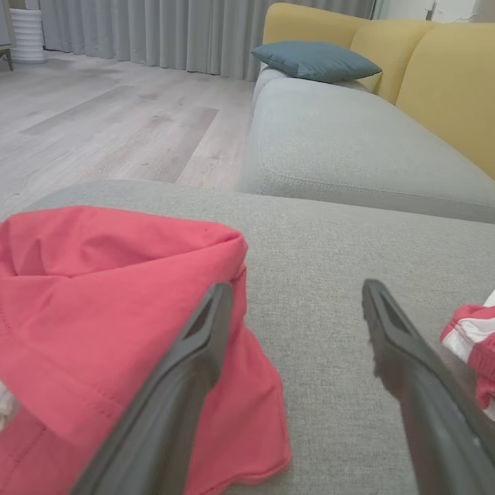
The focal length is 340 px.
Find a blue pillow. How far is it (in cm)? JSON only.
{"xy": [314, 60], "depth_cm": 147.5}
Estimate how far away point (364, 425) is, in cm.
18.7
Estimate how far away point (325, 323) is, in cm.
24.4
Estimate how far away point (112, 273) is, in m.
0.15
